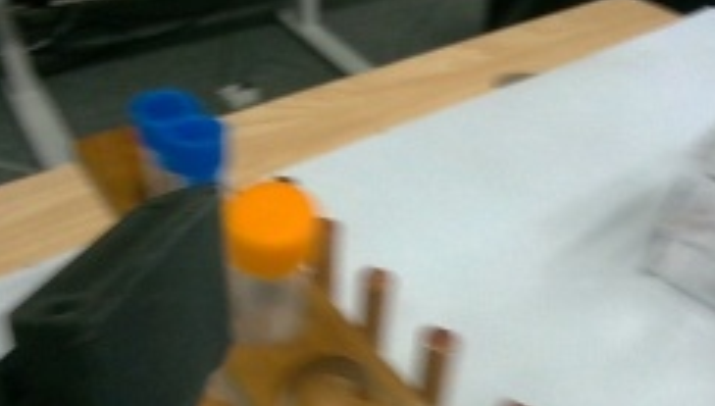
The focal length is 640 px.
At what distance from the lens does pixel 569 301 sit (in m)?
0.29

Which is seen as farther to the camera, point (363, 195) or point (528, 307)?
point (363, 195)

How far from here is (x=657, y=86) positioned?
452mm

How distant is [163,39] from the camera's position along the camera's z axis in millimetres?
1878

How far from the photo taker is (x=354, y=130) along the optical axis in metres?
0.43

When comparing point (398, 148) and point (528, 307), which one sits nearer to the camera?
point (528, 307)

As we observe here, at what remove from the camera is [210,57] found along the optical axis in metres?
1.79

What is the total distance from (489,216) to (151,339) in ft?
0.91

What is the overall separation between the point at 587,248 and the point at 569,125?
4.72 inches

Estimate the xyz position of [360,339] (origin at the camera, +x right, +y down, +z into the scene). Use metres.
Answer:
(0.001, 0.036, 0.167)

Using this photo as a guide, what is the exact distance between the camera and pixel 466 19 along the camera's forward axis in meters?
2.04

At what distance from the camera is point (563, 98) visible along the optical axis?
436mm

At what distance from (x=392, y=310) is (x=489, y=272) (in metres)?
0.05

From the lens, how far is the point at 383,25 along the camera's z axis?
2.00 meters

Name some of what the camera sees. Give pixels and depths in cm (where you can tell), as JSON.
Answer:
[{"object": "orange-capped clear tube", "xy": [269, 248]}, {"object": "blue-capped tube", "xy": [180, 142], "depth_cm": 17.0}]

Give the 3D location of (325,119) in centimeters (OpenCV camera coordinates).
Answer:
(-2.1, -5.8, 44.5)

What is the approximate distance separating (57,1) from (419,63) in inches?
70.87

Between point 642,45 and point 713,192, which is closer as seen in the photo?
point 713,192
